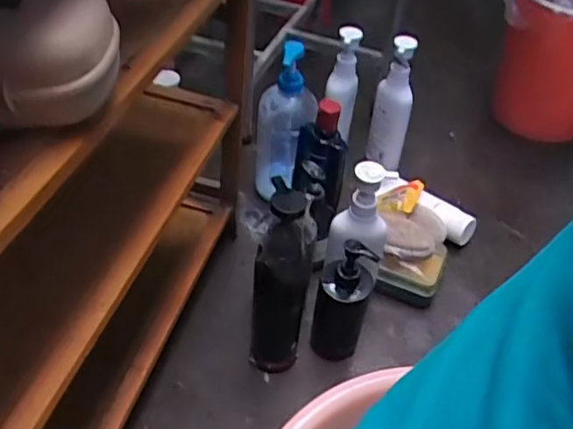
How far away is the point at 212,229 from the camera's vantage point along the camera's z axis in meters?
0.851

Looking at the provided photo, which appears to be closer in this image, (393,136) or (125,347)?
(125,347)

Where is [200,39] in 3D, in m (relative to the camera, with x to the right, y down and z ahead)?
(-0.139, -0.282, 0.945)

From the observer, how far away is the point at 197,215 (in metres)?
0.841

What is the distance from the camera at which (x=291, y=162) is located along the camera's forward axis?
2.942 feet

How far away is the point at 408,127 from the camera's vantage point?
3.318ft

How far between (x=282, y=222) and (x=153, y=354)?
24.3 centimetres

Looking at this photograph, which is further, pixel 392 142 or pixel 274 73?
pixel 274 73

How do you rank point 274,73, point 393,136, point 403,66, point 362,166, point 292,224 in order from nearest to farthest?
point 292,224 → point 362,166 → point 403,66 → point 393,136 → point 274,73

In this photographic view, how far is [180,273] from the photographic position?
0.793 metres

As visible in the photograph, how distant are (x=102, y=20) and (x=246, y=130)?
2.204ft

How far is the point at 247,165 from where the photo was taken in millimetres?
1069

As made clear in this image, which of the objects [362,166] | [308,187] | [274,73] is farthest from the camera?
[274,73]

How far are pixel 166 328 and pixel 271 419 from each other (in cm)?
16.9

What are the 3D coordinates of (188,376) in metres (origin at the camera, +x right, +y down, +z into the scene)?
(-0.122, 0.203, 0.734)

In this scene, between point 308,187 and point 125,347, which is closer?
point 125,347

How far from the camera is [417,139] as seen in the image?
106.6 cm

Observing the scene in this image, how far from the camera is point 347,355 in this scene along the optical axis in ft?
2.554

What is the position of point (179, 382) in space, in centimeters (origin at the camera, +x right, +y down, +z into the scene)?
(-13.3, 20.8, 72.7)

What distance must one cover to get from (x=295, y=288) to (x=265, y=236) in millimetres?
120

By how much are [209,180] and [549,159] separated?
0.752 meters

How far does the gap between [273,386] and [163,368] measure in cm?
14.0

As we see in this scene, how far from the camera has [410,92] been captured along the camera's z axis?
946 mm
